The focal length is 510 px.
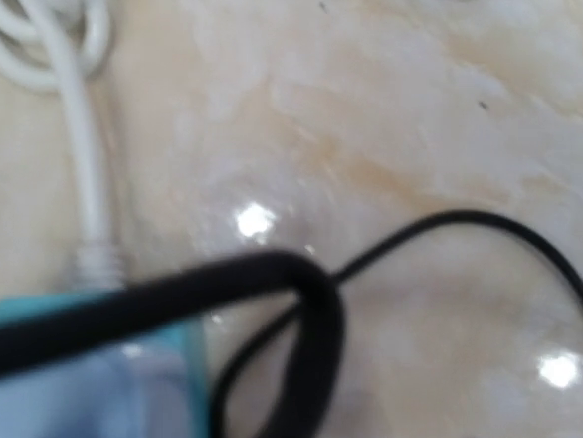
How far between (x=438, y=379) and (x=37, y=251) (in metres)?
0.12

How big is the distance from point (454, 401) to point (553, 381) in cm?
3.1

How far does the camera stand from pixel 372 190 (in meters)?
0.14

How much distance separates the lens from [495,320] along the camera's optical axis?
0.442 feet

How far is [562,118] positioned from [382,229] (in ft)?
0.23

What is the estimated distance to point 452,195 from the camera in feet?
0.46

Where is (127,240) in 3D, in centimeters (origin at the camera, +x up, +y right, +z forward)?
(-0.6, -4.4, 13.3)

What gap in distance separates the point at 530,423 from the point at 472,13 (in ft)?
0.41

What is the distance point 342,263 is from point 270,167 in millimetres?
33

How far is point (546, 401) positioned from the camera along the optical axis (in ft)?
0.43

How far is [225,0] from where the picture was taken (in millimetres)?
147

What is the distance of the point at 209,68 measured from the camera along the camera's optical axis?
143 millimetres

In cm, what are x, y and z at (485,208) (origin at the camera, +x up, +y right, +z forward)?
(0.3, 5.5, 14.0)

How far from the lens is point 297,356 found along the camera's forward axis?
0.428 ft

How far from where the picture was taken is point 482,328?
13.4 centimetres

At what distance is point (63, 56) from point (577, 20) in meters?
0.17

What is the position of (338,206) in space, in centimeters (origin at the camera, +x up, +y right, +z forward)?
(0.3, 1.3, 13.8)

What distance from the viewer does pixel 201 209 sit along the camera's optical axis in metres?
0.14
